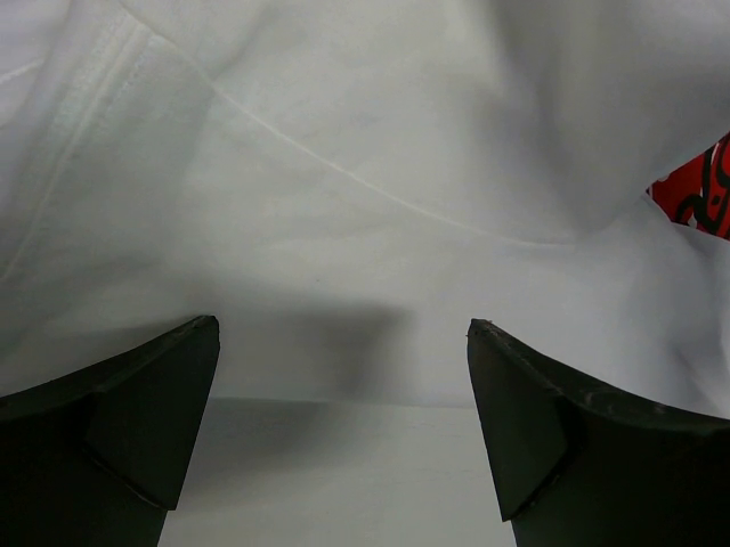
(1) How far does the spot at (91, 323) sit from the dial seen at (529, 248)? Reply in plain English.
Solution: I can't tell, because I don't see any dial.
(2) Find any hem. Give the pixel, then the depth in centimetres.
Solution: (342, 397), 18 cm
